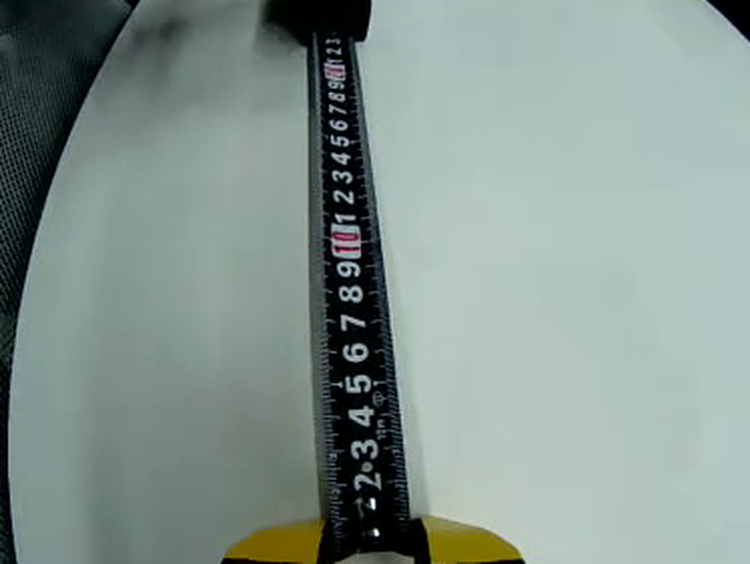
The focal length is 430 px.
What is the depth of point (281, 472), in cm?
13.2
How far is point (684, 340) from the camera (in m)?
0.14
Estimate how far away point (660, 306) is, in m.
0.14
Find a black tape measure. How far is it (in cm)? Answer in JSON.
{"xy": [359, 424], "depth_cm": 12.4}
